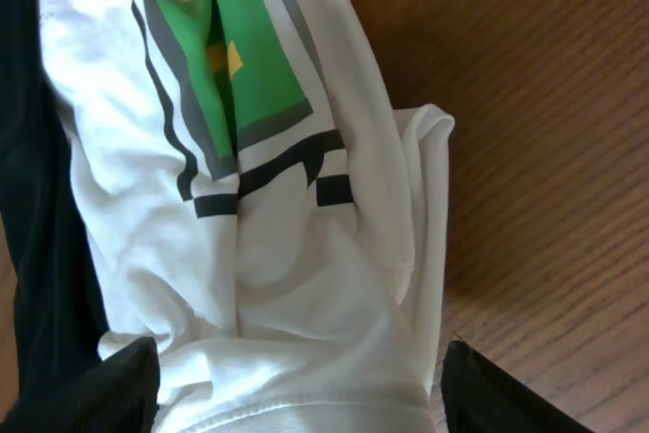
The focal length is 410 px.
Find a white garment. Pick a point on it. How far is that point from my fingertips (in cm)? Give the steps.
Where the fingertips would meet: pixel (300, 372), depth ≈ 9.5 cm
White garment: pixel (281, 294), depth ≈ 12.0 cm
Forward = object depth - fingertip depth = 12.0 - 9.5 = 2.5 cm
Right of the fingertips ≈ -0.6 cm
Down from the fingertips ≈ -1.4 cm
Total distance = √(forward² + right² + down²) = √(2.5² + (-0.6)² + (-1.4)²) = 2.9 cm
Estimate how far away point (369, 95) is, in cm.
12.8
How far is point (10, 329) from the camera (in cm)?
20.0
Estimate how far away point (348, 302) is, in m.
0.114
